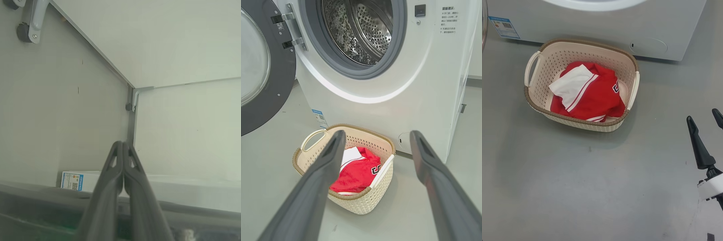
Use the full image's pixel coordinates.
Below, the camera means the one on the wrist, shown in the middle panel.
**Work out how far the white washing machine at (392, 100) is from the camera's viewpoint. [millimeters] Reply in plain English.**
Measured from the camera, the white washing machine at (392, 100) is 500 mm away.

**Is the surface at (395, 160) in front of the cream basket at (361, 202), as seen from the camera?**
No

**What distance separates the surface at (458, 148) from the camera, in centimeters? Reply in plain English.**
From the lens, the surface at (458, 148) is about 62.1 cm away.

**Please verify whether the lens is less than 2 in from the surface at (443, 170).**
No

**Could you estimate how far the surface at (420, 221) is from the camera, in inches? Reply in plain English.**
The surface at (420, 221) has a depth from the camera of 17.1 in.

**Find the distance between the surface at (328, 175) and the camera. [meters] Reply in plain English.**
The surface at (328, 175) lies at roughly 0.083 m from the camera.

